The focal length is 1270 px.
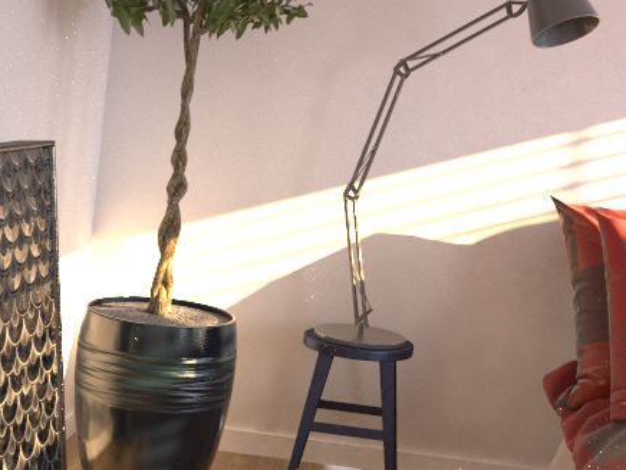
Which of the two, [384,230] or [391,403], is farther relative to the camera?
[384,230]

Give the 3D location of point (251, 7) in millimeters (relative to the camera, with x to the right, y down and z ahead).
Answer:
(-156, -589, 3353)

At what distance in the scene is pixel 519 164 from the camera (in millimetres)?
4003

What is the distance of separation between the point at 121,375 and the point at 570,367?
4.50 feet

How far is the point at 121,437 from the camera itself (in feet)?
11.3

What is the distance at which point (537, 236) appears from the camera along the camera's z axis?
13.2 ft

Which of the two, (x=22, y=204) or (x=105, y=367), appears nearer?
(x=22, y=204)

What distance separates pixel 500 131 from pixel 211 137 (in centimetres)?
92

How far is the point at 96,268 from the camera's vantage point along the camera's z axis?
418 centimetres

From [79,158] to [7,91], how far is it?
718 millimetres

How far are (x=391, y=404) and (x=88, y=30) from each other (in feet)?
4.64

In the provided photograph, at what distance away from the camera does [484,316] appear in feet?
13.3

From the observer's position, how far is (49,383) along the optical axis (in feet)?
9.99

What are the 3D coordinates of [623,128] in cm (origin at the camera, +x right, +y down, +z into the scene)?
(98, -34, 396)

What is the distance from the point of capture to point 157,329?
3394 millimetres

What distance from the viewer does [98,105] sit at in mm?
4048

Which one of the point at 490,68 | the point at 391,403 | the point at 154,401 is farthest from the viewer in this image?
the point at 490,68

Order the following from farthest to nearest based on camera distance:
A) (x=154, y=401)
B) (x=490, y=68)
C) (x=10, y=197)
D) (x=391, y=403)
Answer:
(x=490, y=68)
(x=391, y=403)
(x=154, y=401)
(x=10, y=197)

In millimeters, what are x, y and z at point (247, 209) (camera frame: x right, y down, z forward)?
(-206, -82, 4107)

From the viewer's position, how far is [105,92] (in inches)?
162

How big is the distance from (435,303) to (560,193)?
1.75ft

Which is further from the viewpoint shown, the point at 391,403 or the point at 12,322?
the point at 391,403

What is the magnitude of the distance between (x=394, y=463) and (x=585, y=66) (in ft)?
4.57
